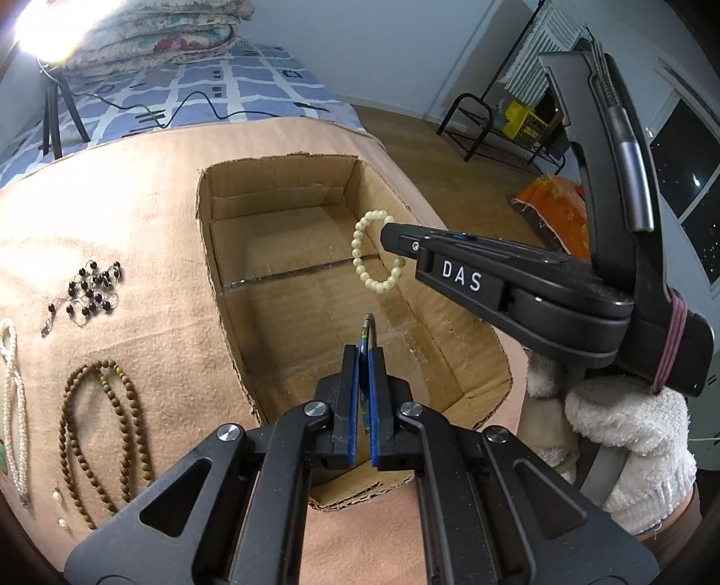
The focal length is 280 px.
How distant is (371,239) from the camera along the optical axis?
28.4cm

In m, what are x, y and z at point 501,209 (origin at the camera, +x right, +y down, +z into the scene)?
(0.739, -0.391, 1.292)

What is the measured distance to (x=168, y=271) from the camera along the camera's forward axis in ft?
0.645

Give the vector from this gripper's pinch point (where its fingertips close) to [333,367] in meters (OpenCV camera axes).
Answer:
(-0.021, 0.027, 0.068)

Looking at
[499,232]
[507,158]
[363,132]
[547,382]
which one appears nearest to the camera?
[547,382]

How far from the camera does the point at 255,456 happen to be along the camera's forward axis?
6.3cm

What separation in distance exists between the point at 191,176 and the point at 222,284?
0.538 feet

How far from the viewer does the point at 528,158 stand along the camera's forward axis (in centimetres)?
232.0

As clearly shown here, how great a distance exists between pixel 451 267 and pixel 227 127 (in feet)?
1.358

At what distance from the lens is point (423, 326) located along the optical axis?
246 mm

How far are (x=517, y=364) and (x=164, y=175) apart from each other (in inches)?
18.68

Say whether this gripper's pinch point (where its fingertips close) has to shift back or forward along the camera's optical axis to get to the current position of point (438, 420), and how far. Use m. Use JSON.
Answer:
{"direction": "back", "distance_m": 0.058}

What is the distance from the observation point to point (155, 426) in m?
0.130

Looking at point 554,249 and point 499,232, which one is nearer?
point 499,232

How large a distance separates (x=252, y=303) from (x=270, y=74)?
2.520 ft

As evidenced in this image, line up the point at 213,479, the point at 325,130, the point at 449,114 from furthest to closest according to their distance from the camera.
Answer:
the point at 449,114 > the point at 325,130 > the point at 213,479

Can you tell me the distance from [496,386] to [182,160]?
0.412 meters

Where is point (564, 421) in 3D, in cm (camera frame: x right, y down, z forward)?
(8.6, 5.8, 8.3)

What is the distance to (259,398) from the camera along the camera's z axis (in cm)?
16.7

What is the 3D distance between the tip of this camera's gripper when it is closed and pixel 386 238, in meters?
0.079

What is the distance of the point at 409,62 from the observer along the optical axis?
1.318 metres

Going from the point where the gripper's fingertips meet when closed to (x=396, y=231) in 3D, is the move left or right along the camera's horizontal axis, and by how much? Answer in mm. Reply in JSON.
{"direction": "right", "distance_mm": 22}

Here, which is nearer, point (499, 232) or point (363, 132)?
point (363, 132)

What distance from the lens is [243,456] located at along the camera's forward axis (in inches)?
2.38

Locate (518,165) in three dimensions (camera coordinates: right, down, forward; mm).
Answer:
(1395, -1050, 2018)

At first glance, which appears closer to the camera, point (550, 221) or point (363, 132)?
point (363, 132)

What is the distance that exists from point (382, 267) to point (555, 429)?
21.3 cm
